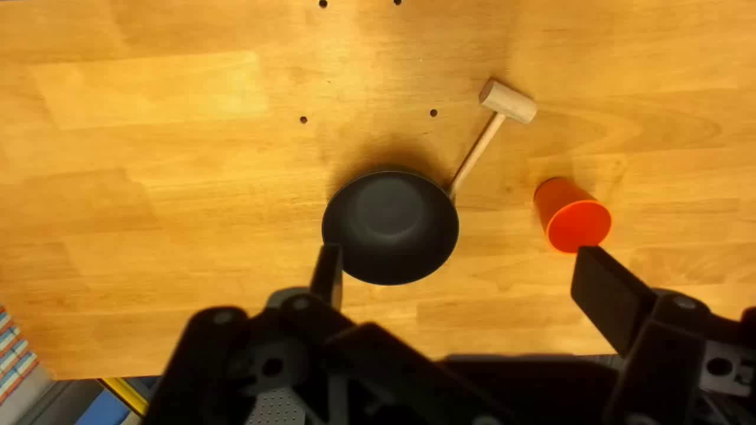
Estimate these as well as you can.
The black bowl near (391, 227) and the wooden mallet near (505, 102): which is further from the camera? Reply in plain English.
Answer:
The black bowl is the more distant one.
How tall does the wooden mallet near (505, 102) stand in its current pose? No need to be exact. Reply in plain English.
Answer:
I'd say 3cm.
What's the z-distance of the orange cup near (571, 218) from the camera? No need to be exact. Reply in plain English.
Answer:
Close to 56cm.
